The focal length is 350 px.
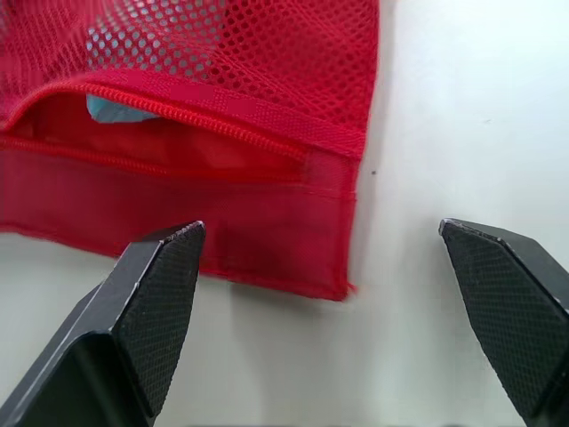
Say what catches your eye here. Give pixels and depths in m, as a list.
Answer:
- light blue scrap (111, 109): 0.111 m
- zip (204, 120): 0.103 m

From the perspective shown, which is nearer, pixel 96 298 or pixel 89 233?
pixel 96 298

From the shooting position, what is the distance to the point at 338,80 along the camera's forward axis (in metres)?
0.11

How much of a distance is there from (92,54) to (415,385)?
14.6 cm

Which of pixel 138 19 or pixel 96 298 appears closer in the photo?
pixel 96 298

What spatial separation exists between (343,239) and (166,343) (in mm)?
57

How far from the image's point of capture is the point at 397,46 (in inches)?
4.62

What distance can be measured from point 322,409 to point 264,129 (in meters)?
0.08

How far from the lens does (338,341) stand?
0.10 meters

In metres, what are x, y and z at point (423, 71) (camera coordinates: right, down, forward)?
(0.046, -0.048, 0.115)

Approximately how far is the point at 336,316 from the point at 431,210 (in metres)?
0.04

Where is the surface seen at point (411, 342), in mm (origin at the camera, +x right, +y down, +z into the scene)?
(36, 38, 101)

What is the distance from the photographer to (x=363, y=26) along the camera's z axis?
116 millimetres

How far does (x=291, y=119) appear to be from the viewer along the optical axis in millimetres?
105

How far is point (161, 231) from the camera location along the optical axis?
8.5 centimetres

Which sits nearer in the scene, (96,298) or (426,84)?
(96,298)

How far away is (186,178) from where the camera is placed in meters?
0.11

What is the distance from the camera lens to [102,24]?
0.377ft
